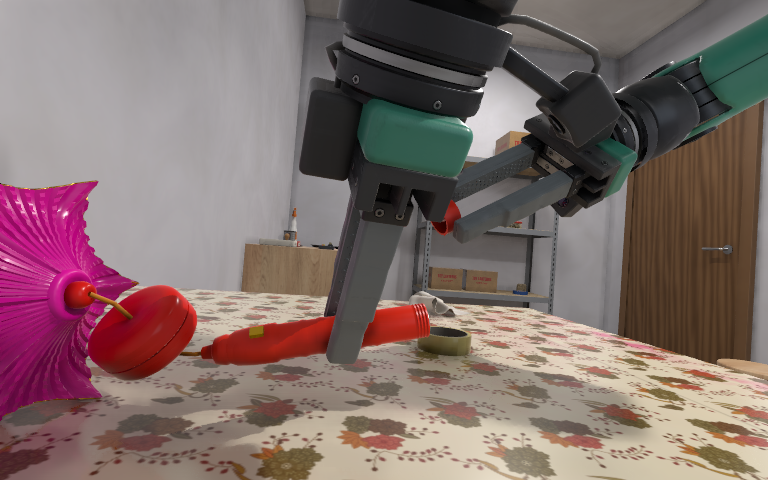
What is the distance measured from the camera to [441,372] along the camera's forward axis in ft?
1.081

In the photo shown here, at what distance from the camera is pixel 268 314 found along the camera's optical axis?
20.82 inches

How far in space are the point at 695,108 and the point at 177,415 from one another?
43.4cm

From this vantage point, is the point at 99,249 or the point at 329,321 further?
the point at 99,249

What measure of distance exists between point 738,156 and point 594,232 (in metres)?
1.191

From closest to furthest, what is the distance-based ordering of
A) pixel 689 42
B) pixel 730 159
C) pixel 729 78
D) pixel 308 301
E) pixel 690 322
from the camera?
1. pixel 729 78
2. pixel 308 301
3. pixel 730 159
4. pixel 690 322
5. pixel 689 42

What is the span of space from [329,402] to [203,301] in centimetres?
42.1

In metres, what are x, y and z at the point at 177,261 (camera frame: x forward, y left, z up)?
(1.047, 0.559, -0.058)

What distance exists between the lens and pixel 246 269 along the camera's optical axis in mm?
1755

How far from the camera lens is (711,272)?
239.1cm

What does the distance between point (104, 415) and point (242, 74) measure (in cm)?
154.9

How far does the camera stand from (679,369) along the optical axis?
0.403 metres

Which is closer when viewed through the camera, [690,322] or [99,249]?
[99,249]

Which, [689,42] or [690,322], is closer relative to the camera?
[690,322]

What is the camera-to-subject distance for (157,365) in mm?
203

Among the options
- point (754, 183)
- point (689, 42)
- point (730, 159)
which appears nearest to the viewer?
point (754, 183)

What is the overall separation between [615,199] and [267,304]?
3506 millimetres

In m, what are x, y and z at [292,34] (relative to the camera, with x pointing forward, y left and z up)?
(2.571, 0.608, 1.365)

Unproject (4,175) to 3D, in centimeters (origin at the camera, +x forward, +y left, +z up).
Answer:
(49.8, 48.8, 8.3)

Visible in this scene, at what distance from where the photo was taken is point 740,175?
2.262 metres

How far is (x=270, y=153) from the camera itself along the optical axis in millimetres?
2166

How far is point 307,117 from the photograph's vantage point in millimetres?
155

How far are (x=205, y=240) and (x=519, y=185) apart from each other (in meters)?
2.721
